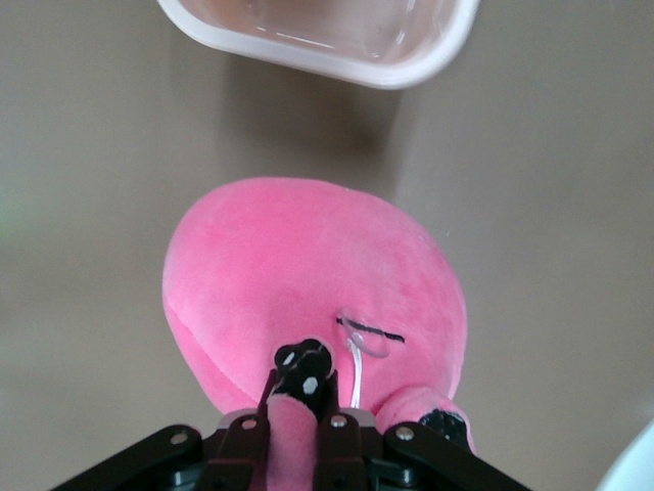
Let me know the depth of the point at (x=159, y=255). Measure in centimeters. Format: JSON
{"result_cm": 50.0}

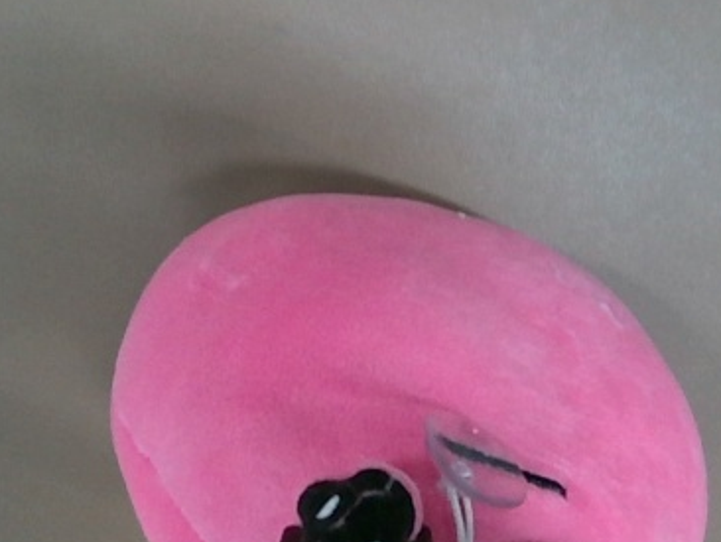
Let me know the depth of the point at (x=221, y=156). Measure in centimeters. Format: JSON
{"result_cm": 28.3}

